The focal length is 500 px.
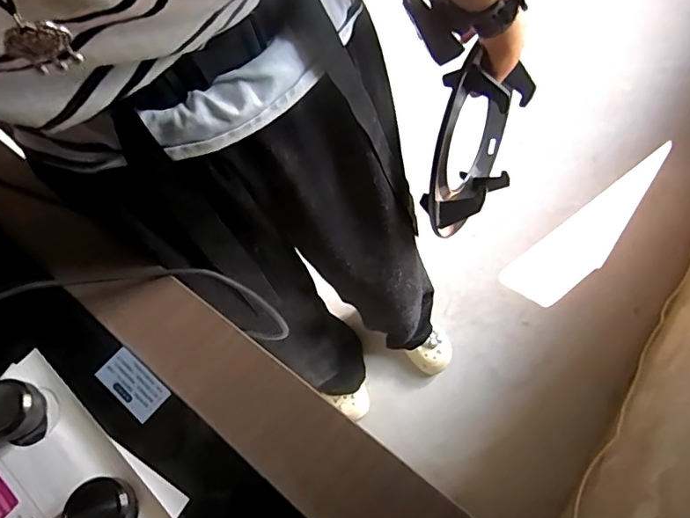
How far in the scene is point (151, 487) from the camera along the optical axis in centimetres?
36.0

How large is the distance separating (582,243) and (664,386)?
0.46 m

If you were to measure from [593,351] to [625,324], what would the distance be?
0.395 feet

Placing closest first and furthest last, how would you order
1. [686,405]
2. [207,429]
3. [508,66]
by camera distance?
[207,429]
[508,66]
[686,405]

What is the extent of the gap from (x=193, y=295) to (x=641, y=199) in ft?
3.95

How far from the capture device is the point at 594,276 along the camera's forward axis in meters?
1.27

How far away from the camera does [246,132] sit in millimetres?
370

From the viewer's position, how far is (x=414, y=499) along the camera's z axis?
355 millimetres

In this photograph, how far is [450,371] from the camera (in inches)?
46.75

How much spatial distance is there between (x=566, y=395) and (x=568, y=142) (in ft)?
2.44

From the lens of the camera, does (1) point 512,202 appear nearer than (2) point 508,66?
No

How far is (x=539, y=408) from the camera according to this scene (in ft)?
3.63

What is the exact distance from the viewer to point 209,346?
417 millimetres

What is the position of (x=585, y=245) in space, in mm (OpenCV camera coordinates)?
(627, -34, 1275)

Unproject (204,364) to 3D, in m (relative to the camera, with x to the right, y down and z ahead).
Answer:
(-0.114, 0.086, 0.410)

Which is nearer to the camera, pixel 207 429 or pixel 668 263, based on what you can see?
pixel 207 429

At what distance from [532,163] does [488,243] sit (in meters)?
0.30

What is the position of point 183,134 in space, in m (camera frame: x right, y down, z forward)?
(-0.111, -0.086, 0.354)

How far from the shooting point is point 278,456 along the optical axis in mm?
374

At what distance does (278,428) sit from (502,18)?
393mm

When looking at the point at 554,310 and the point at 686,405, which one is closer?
the point at 686,405

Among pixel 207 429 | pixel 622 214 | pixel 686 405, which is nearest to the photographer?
pixel 207 429

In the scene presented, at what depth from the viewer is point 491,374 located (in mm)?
1168
